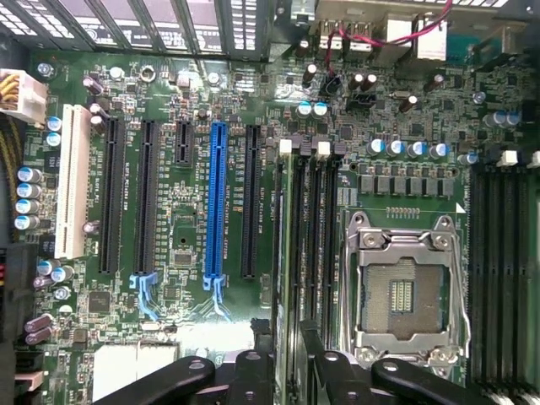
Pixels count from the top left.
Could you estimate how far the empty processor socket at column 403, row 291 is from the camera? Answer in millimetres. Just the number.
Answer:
206
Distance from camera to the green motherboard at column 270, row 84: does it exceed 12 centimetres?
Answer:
Yes.
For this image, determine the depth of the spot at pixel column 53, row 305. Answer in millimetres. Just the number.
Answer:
194
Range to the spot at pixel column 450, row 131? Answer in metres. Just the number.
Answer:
0.214
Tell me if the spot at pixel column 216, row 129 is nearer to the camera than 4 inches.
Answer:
No.
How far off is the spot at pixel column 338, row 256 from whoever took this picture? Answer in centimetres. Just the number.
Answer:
20.5
